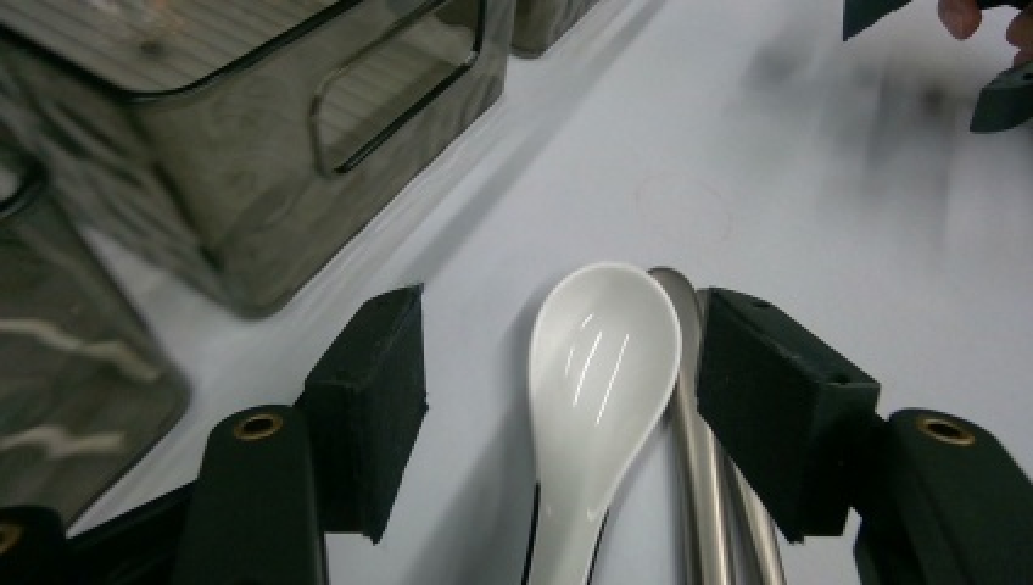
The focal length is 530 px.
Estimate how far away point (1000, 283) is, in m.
0.210
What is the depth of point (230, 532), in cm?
4.9
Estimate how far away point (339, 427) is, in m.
0.067
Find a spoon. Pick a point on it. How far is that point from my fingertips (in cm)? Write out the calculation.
Where the fingertips would meet: at (564, 322), depth ~ 11.2 cm
Spoon: at (607, 335), depth ~ 16.6 cm
Ahead = object depth - fingertip depth = 16.6 - 11.2 = 5.4 cm
Right of the fingertips ~ 1.9 cm
Down from the fingertips ~ 0.7 cm
Straight-line distance = sqrt(ahead**2 + right**2 + down**2) = sqrt(5.4**2 + 1.9**2 + 0.7**2) = 5.8 cm
